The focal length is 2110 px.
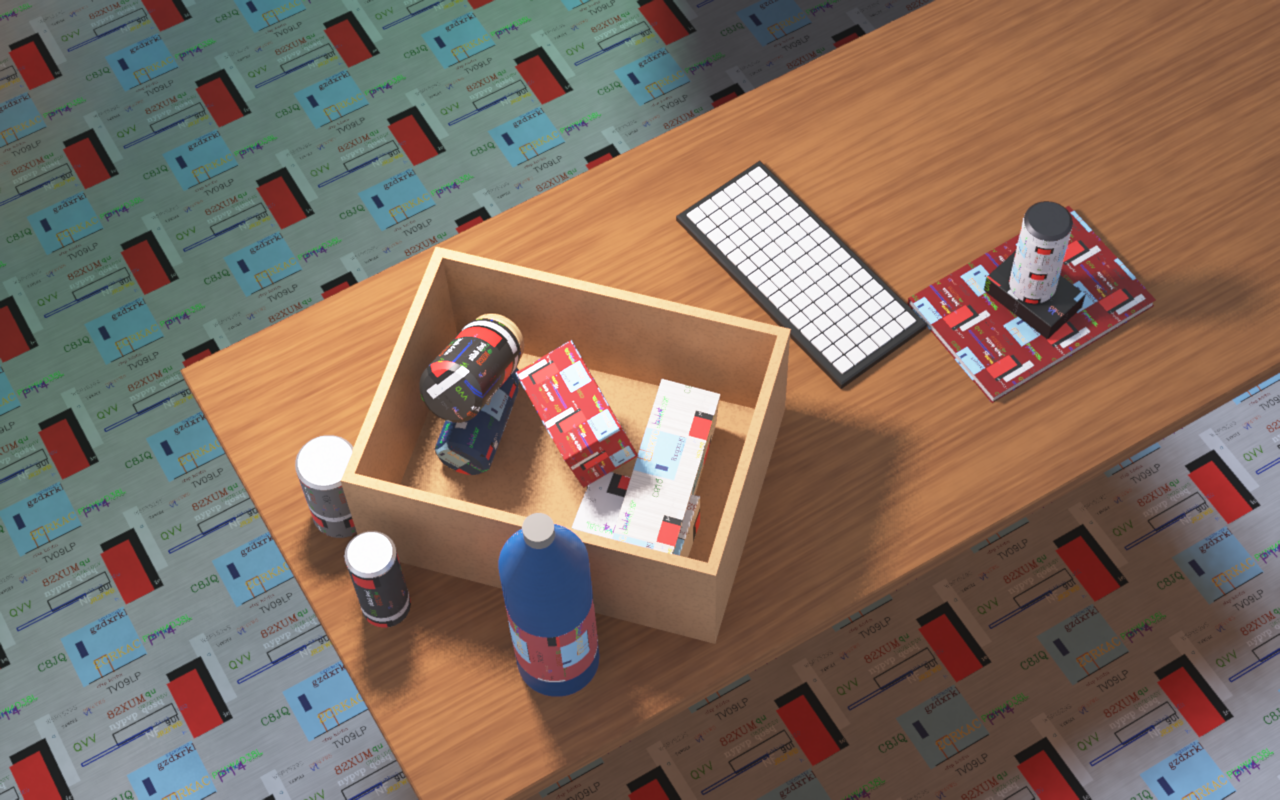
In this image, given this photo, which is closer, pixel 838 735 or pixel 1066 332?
pixel 1066 332

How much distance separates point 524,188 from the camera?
3449 millimetres

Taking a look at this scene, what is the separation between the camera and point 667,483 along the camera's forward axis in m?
2.25

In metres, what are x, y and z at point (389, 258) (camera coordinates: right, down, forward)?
(-0.403, -0.227, 3.387)

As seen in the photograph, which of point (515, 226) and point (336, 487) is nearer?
point (336, 487)

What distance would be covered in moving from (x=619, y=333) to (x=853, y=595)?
38.5 centimetres

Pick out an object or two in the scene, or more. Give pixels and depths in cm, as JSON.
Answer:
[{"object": "box", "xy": [668, 466], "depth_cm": 226.3}, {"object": "keyboard", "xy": [801, 274], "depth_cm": 246.3}]

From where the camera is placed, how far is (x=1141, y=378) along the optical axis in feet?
7.86

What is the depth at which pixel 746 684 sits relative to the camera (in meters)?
3.00

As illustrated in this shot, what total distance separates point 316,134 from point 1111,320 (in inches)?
62.17

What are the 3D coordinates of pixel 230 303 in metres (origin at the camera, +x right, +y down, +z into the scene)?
(-0.651, -0.154, 3.352)

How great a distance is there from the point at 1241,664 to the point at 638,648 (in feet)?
3.76

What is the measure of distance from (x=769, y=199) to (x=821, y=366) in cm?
23.4

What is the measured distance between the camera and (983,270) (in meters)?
2.46

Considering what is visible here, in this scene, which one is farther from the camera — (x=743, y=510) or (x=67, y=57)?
(x=67, y=57)

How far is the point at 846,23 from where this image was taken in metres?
3.60

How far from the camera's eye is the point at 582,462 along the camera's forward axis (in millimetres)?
2221

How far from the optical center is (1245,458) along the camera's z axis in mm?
3164
